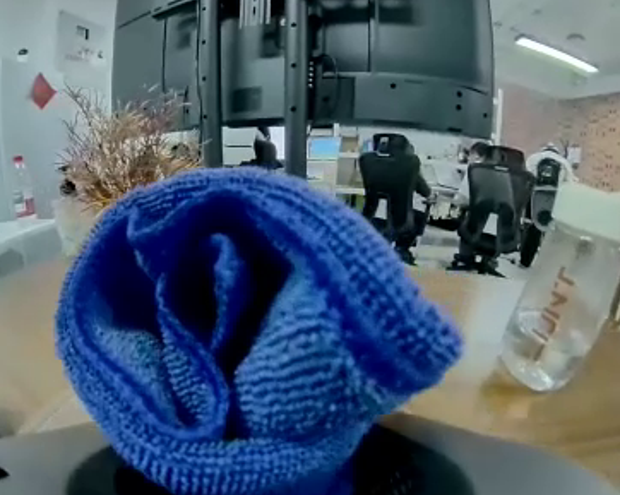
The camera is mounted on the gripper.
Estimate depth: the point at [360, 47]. ~54.0 centimeters
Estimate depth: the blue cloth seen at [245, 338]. ~5.8 centimeters
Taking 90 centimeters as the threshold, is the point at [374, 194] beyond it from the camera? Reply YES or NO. YES
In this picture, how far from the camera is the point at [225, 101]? ~60.5 centimeters
